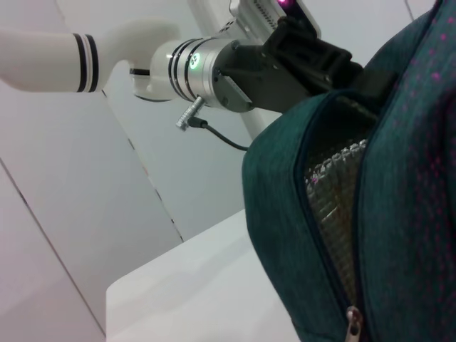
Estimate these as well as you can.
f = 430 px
The range from the camera to pixel 18,170 is 1.38 m.
The range from the camera to pixel 159,183 is 1.44 m.
Of pixel 151,55 and pixel 251,117, the lower depth value goes to pixel 151,55.
Going straight from pixel 167,242 to pixel 151,55 covers 1.11 m.
